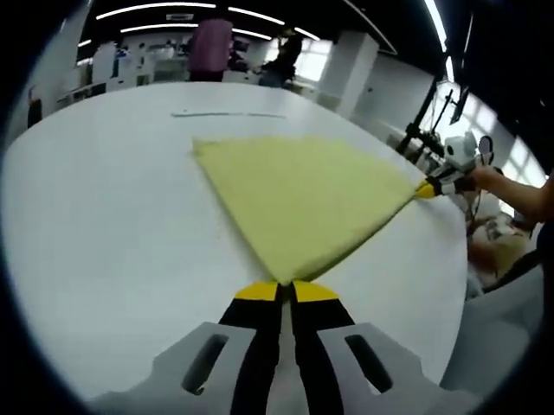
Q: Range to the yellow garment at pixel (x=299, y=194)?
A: 20.6 centimetres
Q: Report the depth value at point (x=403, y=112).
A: 347.0 centimetres
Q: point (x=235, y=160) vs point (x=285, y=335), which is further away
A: point (x=235, y=160)
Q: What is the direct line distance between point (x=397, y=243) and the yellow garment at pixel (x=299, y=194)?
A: 13.9 centimetres
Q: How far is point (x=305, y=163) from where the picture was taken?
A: 27.1 centimetres
